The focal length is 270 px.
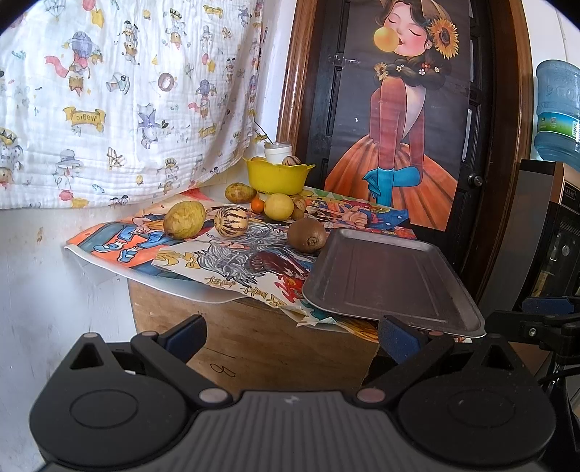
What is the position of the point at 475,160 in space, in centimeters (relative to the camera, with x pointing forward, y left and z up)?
(96.3, -83.4, 41.6)

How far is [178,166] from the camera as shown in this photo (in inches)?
18.06

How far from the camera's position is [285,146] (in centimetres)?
73.5

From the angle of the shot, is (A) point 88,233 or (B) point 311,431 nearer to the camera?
(B) point 311,431

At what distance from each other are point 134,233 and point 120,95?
0.679ft

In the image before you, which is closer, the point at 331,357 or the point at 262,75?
the point at 331,357

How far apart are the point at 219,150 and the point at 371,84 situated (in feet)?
2.481

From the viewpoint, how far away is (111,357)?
2.69 inches

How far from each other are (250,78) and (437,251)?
668 mm

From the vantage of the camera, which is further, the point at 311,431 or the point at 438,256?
the point at 438,256

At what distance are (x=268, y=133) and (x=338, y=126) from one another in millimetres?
333

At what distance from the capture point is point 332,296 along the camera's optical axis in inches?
11.18

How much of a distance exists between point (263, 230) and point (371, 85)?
0.912 m

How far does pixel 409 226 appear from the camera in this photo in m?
0.601

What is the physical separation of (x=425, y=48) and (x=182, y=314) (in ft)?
4.391

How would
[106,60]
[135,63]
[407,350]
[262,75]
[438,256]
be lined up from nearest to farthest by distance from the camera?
[407,350] < [106,60] < [135,63] < [438,256] < [262,75]

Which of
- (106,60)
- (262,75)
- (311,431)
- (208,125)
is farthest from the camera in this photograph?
(262,75)

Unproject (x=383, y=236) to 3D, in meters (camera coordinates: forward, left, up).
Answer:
(0.485, -0.171, 0.028)

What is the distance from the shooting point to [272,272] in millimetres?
291

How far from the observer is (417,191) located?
1.067 meters

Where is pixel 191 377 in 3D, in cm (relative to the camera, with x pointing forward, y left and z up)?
(6.6, 2.8, -3.5)

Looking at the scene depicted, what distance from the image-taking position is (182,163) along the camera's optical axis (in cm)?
46.8

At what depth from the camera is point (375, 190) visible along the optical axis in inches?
43.47
